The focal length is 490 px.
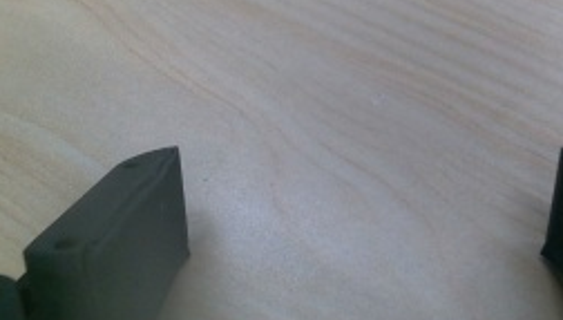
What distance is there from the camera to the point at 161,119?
12.1cm

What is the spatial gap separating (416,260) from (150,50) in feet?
0.283

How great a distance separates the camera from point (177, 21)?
0.136 metres

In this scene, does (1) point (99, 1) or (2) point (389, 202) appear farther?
(1) point (99, 1)

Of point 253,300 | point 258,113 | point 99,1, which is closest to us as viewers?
point 253,300

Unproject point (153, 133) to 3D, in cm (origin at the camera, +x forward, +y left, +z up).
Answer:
(11.9, 3.0, 0.7)

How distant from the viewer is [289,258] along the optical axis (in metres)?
0.102

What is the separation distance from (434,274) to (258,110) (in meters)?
0.056

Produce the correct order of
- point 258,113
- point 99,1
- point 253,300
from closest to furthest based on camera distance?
point 253,300 → point 258,113 → point 99,1

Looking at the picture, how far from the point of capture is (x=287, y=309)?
0.320ft

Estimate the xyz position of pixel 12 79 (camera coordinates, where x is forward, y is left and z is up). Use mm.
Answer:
(131, 69, 21)

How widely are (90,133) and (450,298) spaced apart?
0.296 ft

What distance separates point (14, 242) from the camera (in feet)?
0.359

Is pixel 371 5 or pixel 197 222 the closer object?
pixel 197 222

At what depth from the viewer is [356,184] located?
109 mm

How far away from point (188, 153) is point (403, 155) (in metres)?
0.050

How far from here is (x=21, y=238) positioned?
11.0cm

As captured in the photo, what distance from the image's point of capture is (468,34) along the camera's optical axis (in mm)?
126

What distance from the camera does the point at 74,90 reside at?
0.127 metres

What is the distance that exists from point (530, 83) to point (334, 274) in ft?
0.228

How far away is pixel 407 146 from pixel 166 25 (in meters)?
0.073

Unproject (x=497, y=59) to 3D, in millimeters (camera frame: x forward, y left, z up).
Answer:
(122, -56, 26)
